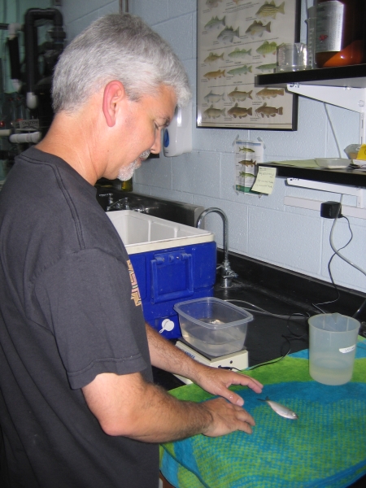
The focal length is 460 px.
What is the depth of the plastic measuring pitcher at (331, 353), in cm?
118.6
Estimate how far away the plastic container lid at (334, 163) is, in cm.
128.7
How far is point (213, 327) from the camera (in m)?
1.443
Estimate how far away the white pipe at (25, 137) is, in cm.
294.5
